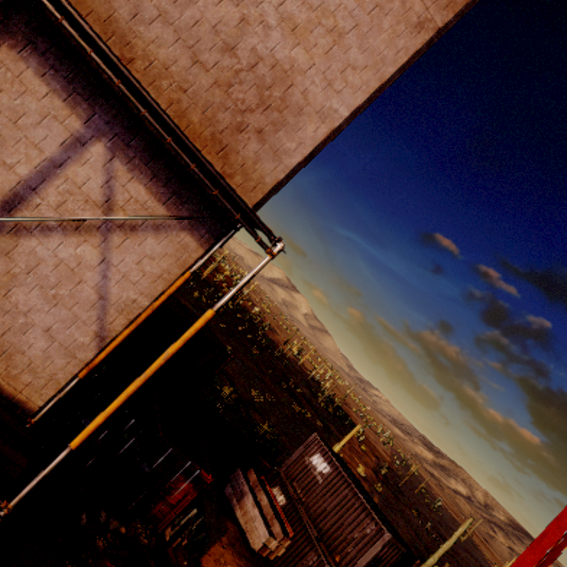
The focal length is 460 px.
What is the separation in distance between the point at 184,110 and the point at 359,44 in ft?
9.01

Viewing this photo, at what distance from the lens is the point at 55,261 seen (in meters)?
5.86

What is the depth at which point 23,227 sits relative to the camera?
18.3 feet

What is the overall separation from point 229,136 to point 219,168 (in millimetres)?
462

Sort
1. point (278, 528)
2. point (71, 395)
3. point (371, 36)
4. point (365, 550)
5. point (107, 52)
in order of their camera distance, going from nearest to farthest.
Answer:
point (107, 52), point (371, 36), point (71, 395), point (365, 550), point (278, 528)

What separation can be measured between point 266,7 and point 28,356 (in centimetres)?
572

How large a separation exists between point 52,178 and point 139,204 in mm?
1146

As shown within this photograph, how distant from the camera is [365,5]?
20.7 feet

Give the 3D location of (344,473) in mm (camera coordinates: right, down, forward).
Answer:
(2559, 8238, 22187)

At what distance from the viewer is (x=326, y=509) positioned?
21624 mm

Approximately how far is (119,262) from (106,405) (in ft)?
30.0

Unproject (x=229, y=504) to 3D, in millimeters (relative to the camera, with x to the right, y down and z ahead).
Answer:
(-2652, 9984, 22646)

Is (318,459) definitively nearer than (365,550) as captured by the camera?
No

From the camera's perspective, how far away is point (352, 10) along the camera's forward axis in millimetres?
6278

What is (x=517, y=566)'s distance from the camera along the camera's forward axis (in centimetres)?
1167

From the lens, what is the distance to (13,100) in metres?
5.10

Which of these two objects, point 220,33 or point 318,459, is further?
point 318,459

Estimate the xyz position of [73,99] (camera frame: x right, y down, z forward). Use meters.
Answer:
(-2.65, -2.32, 5.34)

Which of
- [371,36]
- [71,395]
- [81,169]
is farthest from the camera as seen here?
[71,395]

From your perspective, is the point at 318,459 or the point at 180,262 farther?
the point at 318,459

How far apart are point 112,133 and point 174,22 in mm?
1650

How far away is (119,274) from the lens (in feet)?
20.4

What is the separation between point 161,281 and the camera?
6461mm
